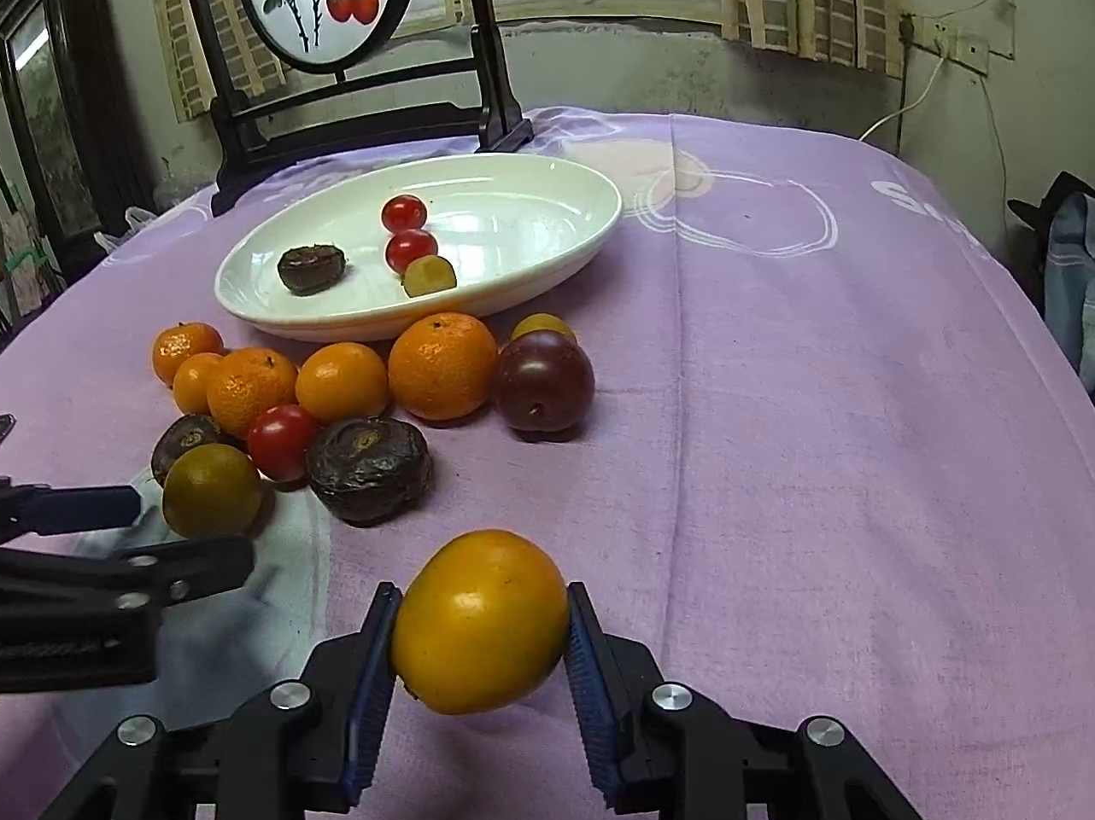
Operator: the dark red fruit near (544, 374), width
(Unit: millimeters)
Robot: 37 mm.
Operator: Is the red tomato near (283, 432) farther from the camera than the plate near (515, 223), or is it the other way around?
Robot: The plate.
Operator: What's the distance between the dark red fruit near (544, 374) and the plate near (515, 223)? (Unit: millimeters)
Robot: 190 mm.
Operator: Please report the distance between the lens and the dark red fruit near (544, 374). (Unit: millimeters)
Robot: 183 mm.
